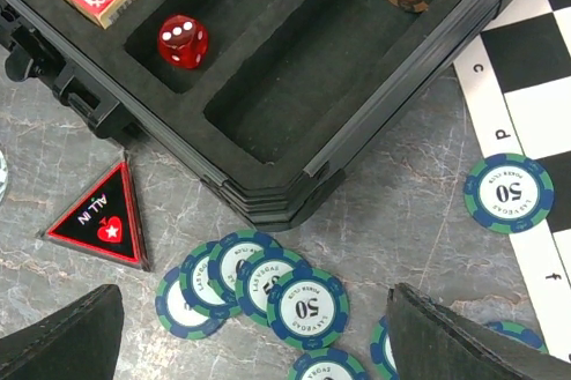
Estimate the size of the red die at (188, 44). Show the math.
Actual span: about 2.3 cm
Edge pixels: (160, 30), (205, 53)
Span in pixels = sqrt((205 - 160)^2 + (53 - 30)^2) = 51 px
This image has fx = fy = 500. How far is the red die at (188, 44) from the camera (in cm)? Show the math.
Depth = focal length * actual span / span in pixels = 500 * 2.3 / 51 = 22.5 cm
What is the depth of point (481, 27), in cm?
23.8
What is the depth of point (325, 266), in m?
0.25
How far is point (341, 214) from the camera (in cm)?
25.6
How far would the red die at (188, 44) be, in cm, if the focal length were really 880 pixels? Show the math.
Depth = focal length * actual span / span in pixels = 880 * 2.3 / 51 = 39.7 cm
